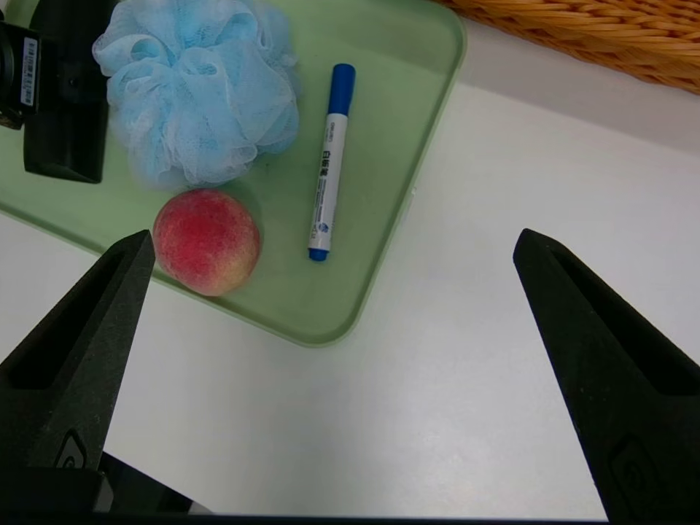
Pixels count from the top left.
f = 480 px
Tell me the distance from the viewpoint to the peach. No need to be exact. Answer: 0.30 metres
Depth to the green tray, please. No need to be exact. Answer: 0.36 metres
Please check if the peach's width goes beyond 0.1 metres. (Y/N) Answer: N
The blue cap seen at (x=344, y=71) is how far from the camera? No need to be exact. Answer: 0.35 metres
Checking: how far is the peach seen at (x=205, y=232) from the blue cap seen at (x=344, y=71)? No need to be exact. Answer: 0.16 metres
